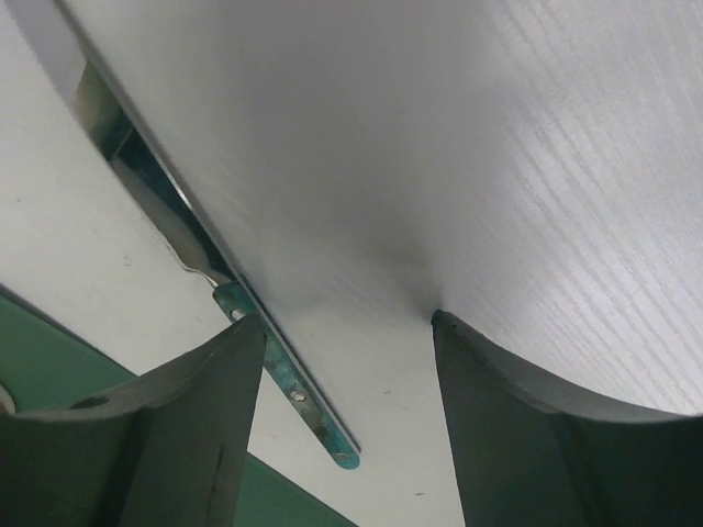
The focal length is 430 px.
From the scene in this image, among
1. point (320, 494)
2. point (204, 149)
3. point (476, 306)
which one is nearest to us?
point (204, 149)

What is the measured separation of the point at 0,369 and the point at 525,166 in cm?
25.0

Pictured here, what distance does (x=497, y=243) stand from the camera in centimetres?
13.3

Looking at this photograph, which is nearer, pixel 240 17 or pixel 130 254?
pixel 240 17

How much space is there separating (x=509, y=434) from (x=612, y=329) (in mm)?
93

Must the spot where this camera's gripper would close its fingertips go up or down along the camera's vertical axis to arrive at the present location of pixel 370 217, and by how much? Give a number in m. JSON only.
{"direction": "up", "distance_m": 0.034}

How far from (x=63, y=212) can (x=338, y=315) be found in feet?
0.339

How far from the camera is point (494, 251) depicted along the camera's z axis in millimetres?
134

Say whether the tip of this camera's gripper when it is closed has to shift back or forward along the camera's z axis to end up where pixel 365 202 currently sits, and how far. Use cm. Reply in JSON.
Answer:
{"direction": "back", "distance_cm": 1.9}

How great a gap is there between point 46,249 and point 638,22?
0.196m

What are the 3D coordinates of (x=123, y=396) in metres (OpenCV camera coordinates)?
(-0.041, 0.023, 0.077)

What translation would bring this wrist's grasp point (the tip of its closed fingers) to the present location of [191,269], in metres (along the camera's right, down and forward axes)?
(-0.057, -0.018, 0.006)

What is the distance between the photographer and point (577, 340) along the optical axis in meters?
0.151

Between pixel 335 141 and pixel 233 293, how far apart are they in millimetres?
71

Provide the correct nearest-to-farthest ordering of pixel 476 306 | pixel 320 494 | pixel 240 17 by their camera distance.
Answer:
pixel 240 17
pixel 476 306
pixel 320 494

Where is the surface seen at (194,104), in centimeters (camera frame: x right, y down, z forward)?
(-4.4, -4.6, 12.0)

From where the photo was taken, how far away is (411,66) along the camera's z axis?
0.107 metres

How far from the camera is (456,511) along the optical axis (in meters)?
0.232

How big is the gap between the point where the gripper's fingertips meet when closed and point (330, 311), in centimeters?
1.1

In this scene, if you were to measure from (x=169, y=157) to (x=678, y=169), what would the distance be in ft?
0.471

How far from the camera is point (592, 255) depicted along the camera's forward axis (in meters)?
0.130

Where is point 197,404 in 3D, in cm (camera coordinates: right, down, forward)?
(-3.1, 2.7, 8.5)

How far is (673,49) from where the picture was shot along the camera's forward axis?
97 millimetres

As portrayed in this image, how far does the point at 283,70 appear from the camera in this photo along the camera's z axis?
111 mm

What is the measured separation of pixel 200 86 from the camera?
0.116 metres
